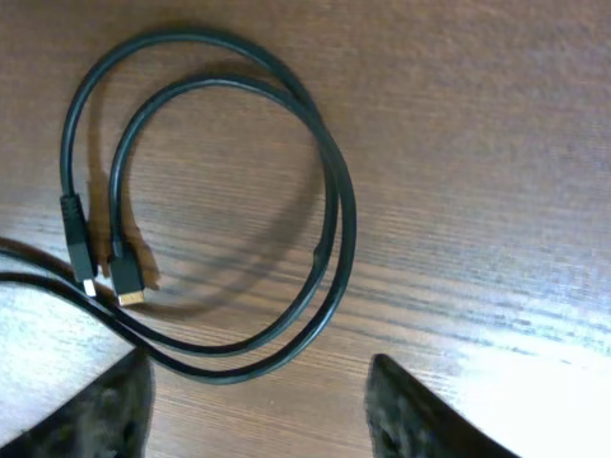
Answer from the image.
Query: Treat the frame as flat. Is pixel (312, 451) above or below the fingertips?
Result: below
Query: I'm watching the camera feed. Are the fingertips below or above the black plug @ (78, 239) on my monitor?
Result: below
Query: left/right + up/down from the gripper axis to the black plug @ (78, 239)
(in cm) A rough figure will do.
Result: left 9cm, down 2cm
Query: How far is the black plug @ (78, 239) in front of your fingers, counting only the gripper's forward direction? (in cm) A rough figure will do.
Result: 11cm
